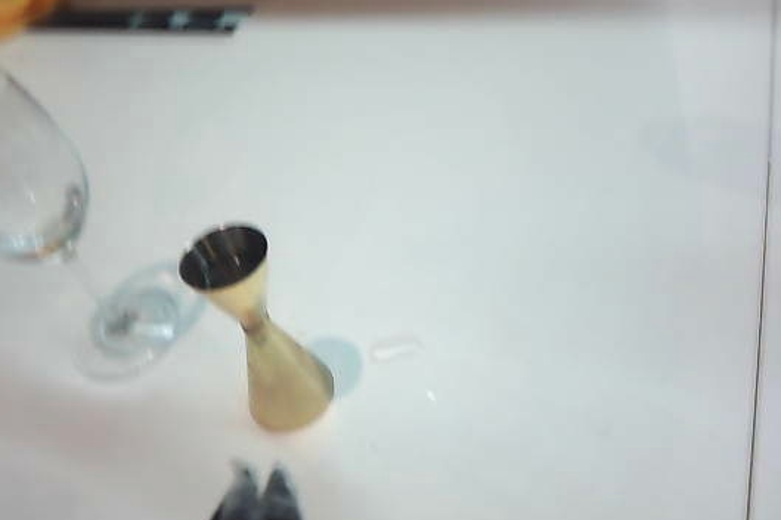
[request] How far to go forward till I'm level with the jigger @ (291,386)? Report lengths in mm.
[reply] 202
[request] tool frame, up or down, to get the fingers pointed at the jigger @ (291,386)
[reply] down
